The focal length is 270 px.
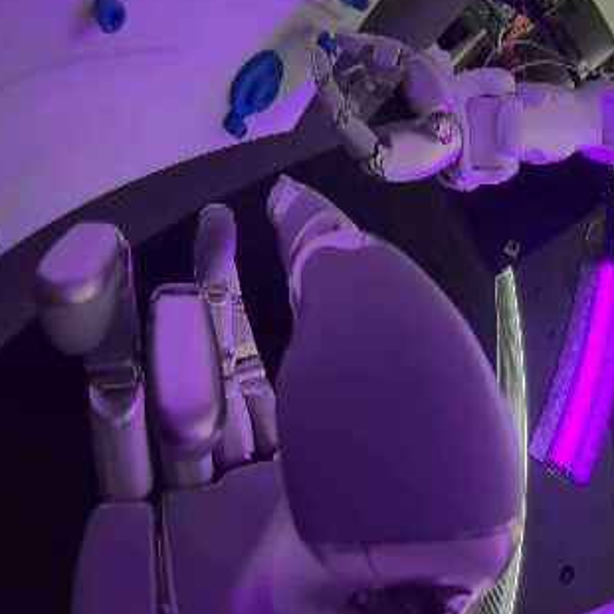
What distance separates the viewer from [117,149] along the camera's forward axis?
15.9 centimetres

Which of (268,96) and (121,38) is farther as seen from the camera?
(268,96)

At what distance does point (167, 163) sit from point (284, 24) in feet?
0.50

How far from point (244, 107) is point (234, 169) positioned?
0.447 ft

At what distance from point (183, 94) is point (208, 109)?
4.3cm

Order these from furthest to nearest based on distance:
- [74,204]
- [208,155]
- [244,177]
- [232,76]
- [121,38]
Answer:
[244,177], [208,155], [232,76], [74,204], [121,38]

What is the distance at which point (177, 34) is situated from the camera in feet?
0.41

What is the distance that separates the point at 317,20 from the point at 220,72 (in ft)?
0.37

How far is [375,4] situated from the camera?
0.24m

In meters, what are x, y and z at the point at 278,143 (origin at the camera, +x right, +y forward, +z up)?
(-0.046, 0.409, 0.216)

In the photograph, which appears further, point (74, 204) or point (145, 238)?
point (145, 238)

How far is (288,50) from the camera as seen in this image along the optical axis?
225 millimetres

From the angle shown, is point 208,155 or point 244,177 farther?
point 244,177

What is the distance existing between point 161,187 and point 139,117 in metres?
0.10

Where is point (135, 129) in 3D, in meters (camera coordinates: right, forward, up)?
(-0.130, 0.161, 0.108)

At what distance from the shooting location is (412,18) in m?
0.33

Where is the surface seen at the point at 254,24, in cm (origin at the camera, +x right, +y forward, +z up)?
(-4.1, 16.7, 18.2)

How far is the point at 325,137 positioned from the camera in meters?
0.58

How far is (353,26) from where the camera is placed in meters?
0.26

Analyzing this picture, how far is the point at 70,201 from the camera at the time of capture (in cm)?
15.0

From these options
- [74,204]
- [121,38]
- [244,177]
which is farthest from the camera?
[244,177]

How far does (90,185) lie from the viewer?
15.9cm

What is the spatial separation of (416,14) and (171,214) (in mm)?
472
